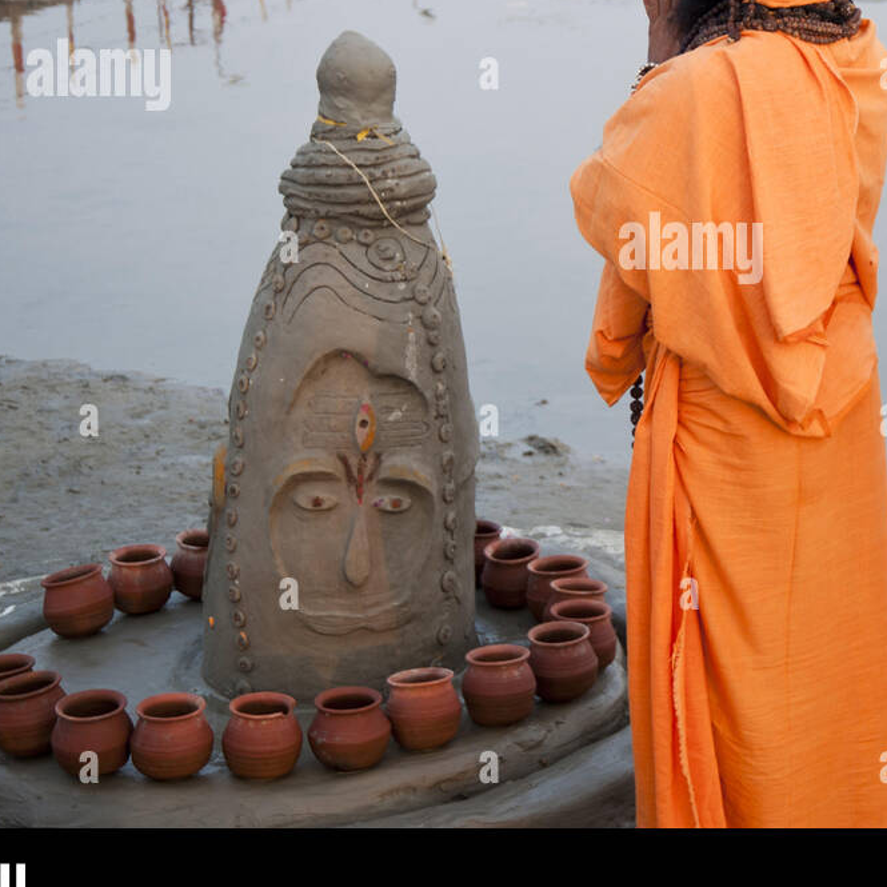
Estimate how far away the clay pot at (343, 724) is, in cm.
369.1
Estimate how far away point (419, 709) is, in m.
3.764
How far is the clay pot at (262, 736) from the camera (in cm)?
365.6
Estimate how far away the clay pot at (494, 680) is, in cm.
384.4
